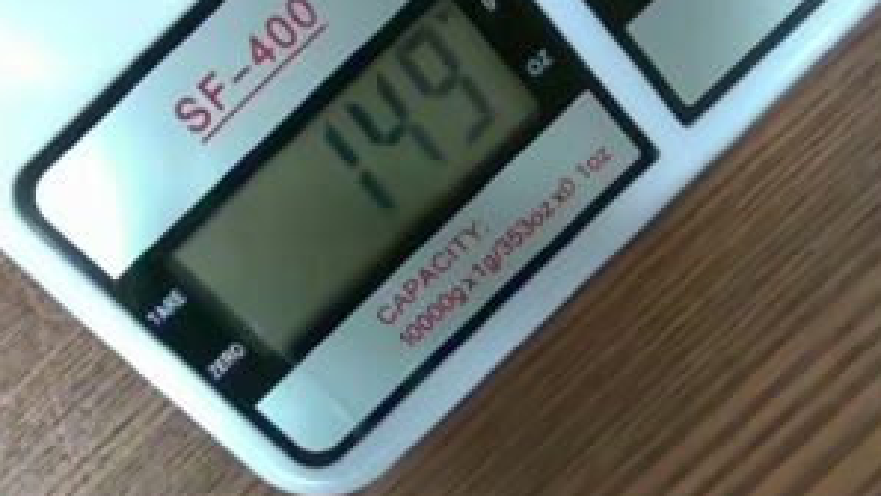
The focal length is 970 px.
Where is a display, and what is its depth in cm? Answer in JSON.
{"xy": [419, 120], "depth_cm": 13.0}
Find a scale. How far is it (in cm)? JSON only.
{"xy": [309, 75], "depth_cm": 12.5}
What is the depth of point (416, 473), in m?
0.16
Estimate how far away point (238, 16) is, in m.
0.12
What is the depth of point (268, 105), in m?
0.12
